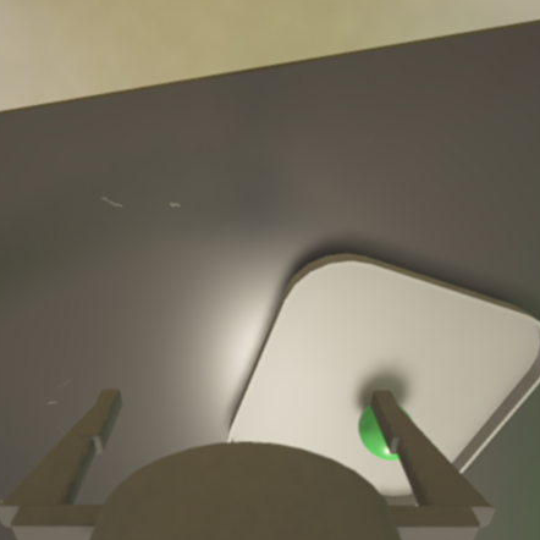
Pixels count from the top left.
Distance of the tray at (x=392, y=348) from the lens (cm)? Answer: 26.3 centimeters
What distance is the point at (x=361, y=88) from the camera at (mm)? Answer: 199 millimeters
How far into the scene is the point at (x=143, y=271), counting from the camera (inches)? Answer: 9.3 inches
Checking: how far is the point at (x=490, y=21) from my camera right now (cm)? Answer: 74.5 centimeters
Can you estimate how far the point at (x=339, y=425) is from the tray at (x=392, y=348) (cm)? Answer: 8.1 centimeters
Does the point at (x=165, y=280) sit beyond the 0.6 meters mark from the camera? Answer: no
